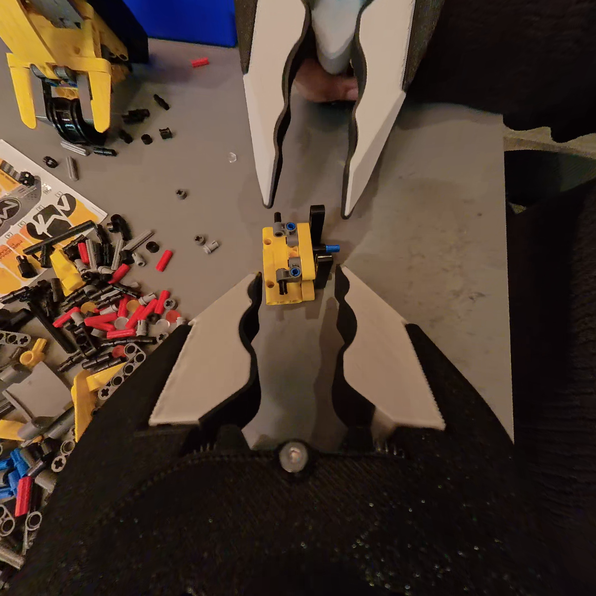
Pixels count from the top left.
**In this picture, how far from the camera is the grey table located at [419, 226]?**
189 mm

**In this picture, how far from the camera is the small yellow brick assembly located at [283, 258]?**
157 mm

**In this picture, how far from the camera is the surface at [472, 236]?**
186 mm

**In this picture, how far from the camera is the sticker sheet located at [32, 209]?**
186 mm

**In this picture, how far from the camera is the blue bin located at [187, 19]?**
238 mm

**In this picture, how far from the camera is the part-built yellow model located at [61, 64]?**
172 mm

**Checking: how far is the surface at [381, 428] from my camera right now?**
64 mm

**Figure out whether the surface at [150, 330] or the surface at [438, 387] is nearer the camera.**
The surface at [438, 387]

